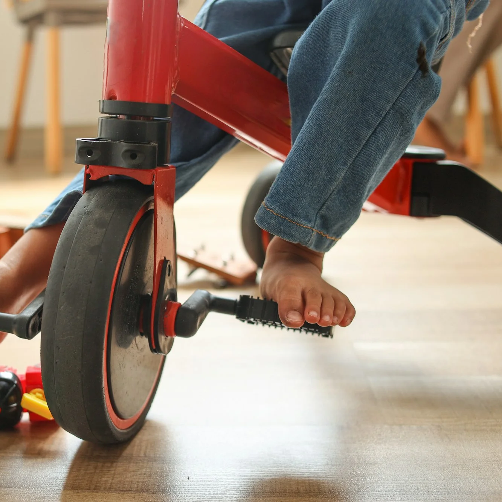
Measured end to end, the red wheel rim at (107, 338) is approximately 0.20 m.
The camera is separated from the red wheel rim at (107, 338) by 0.84 m.
A string stretched from the black rubber tire at (93, 311) to the red wheel rim at (107, 338) would measure 0.03 m.
